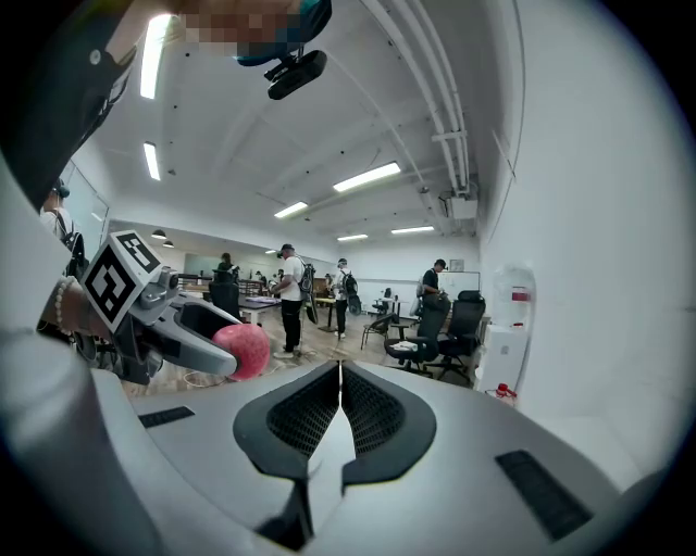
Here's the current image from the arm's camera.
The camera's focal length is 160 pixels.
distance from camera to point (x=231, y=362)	142 mm.
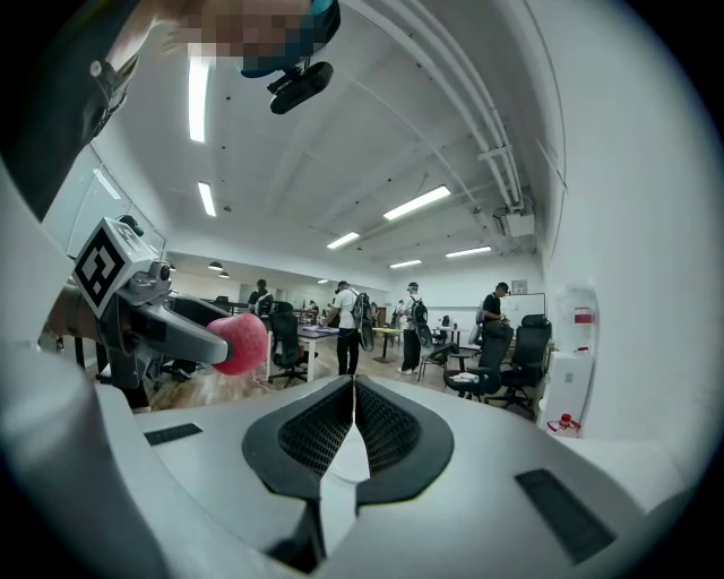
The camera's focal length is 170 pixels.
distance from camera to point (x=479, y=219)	3406 mm.
